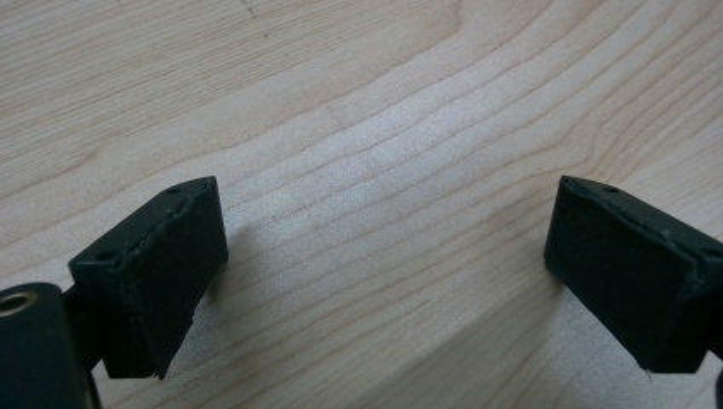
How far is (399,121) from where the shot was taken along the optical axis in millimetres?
114

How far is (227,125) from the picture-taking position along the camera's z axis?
0.368 feet

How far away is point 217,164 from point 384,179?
1.91 inches

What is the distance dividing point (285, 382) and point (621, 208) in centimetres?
7.8

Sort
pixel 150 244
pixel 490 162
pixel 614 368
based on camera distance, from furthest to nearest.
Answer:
pixel 490 162 > pixel 614 368 > pixel 150 244

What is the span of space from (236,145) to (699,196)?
137 millimetres

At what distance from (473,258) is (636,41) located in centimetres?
10.5

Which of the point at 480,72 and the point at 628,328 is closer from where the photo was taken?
the point at 628,328

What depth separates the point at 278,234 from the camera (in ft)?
0.324

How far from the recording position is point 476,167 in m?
0.109

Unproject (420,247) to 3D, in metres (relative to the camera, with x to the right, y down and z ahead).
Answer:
(0.016, 0.012, 0.098)

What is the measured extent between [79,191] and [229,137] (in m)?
0.043

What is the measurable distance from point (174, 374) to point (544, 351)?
0.288ft

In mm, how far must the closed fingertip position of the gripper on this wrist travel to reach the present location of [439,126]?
33

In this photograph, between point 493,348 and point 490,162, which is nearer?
point 493,348

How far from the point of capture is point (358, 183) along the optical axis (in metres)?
0.105

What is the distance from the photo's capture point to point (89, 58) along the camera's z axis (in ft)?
0.398

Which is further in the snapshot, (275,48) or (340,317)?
(275,48)

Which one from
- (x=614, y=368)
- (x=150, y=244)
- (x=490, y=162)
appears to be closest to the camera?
(x=150, y=244)

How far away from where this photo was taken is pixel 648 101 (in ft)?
0.395

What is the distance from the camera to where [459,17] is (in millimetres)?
133

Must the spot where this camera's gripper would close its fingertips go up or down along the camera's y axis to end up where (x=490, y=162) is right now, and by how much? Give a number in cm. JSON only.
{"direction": "up", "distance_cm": 1.9}

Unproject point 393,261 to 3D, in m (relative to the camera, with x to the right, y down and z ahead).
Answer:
(0.009, 0.015, 0.097)

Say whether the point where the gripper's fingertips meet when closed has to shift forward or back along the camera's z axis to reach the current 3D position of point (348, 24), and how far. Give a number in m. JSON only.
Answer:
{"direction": "forward", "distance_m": 0.018}

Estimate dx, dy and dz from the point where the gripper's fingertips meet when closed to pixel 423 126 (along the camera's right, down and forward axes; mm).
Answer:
(9, -30, 1)

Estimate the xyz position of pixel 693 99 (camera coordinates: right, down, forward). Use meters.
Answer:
(0.110, -0.034, 0.121)

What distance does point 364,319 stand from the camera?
91 millimetres
